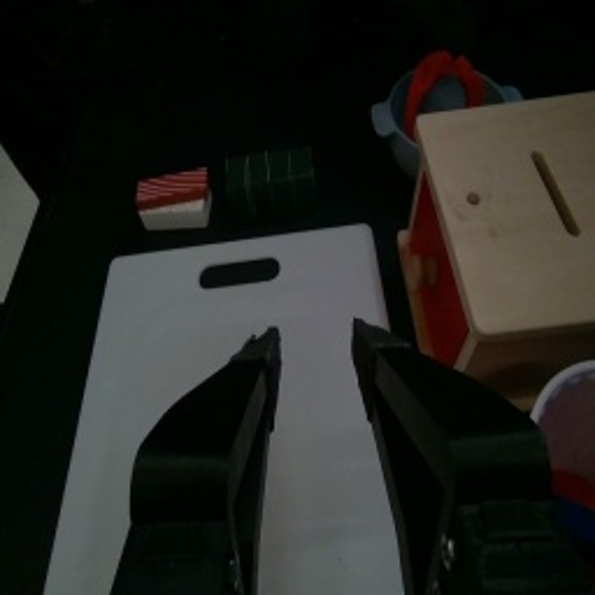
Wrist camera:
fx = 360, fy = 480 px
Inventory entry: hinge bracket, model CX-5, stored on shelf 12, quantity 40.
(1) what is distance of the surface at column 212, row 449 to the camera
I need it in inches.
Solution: About 2.9 inches from the camera.
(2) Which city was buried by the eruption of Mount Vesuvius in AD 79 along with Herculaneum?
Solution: Pompeii
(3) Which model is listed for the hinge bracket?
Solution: The hinge bracket is listed as model CX-5.
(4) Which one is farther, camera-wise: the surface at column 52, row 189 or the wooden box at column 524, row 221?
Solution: That's the surface at column 52, row 189.
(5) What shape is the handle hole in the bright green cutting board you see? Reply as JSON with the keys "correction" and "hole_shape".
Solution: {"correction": "the cutting board is white, not bright green", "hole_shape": "elongated with rounded ends"}
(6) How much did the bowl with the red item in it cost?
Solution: Can't tell from the photo.
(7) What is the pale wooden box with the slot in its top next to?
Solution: It is next to the white cutting board, on its right.
